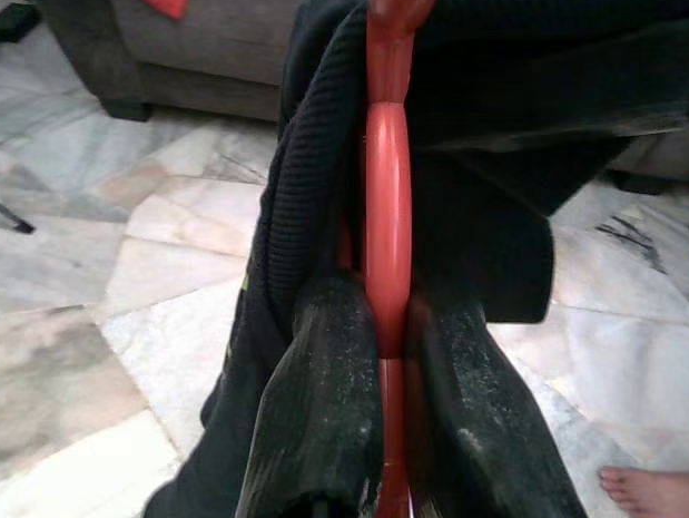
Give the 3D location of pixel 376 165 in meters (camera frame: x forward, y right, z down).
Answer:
(0.083, 0.006, -0.017)

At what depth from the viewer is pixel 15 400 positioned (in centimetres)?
80.0

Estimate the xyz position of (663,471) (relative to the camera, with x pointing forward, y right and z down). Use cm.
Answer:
(86.1, 62.2, 41.4)

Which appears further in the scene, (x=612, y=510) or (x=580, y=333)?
(x=580, y=333)

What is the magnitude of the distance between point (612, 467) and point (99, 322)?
3.438 feet

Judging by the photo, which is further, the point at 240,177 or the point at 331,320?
the point at 240,177

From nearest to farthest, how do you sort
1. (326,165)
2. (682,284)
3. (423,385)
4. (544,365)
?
(423,385) < (326,165) < (544,365) < (682,284)

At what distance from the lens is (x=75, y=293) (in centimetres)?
93.8

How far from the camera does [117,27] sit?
1.038 meters

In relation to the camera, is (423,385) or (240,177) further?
(240,177)

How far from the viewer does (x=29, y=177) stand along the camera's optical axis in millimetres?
1118

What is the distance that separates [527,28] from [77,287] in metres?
1.060

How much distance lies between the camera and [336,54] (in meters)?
0.081

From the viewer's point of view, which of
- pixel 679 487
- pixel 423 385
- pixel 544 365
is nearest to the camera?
pixel 423 385

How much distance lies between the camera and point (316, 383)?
5.9cm

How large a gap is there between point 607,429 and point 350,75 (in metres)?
1.055

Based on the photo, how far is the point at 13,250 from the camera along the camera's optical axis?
98.8 cm

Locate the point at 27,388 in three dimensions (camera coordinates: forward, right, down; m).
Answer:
(0.815, -0.576, 0.235)

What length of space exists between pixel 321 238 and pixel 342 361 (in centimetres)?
3.9

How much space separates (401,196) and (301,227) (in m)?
0.023

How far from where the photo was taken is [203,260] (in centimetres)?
101.7

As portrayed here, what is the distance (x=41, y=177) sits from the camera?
1122mm

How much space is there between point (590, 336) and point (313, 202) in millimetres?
1134
